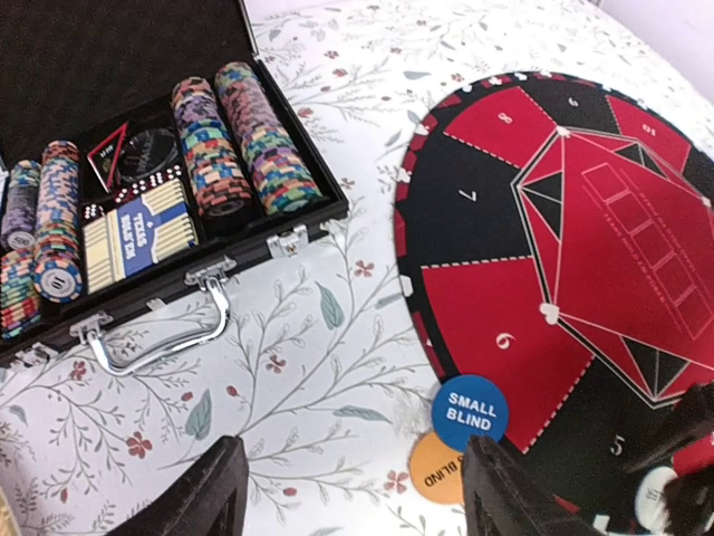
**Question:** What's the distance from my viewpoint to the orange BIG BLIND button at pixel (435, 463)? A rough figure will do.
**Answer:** The orange BIG BLIND button at pixel (435, 463) sits about 0.20 m away.

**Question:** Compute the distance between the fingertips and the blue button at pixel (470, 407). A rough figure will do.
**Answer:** About 0.14 m from the blue button at pixel (470, 407).

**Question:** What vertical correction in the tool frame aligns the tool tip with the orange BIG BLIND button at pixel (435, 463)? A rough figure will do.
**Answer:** Just 0.10 m down.

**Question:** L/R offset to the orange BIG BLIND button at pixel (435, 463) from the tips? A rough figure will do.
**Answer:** Close to 0.05 m right.

